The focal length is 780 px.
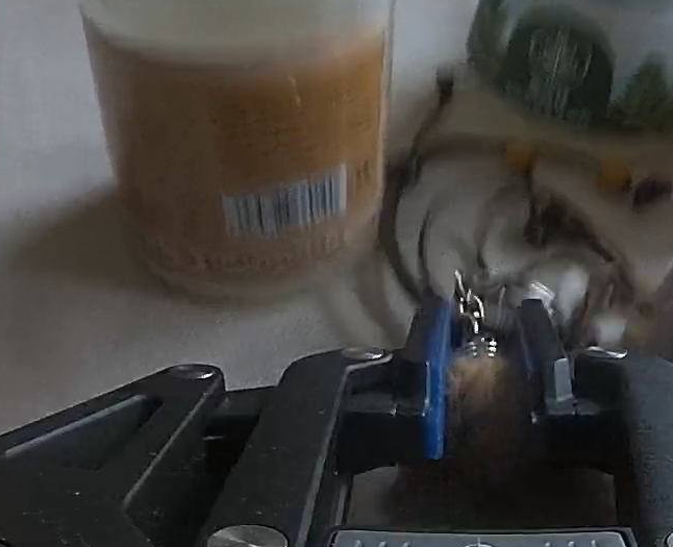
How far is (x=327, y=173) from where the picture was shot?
6.92 inches

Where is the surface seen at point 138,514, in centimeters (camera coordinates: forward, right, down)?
(7.2, -2.0, 2.4)

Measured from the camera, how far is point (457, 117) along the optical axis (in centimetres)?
24.6

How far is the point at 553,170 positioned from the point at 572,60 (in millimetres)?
36

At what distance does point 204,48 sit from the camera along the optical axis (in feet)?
0.476

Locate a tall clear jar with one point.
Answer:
(232, 57)

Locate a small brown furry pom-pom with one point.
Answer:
[473, 416]

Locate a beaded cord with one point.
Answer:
(534,188)

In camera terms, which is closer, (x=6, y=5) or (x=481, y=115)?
(x=481, y=115)

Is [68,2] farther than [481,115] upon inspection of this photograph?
Yes

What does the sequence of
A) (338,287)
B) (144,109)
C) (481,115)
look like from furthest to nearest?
1. (481,115)
2. (338,287)
3. (144,109)

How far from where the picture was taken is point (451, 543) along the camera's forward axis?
0.212 feet

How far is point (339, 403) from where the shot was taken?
3.61 inches

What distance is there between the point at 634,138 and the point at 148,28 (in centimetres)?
16.3

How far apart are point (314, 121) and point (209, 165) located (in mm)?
24

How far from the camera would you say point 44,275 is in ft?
0.654

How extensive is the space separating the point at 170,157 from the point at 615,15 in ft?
0.409

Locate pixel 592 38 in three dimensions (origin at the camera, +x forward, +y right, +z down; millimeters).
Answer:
(200, 70, -65)

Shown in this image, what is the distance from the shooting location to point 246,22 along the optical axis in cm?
14.3

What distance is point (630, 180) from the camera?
0.729ft
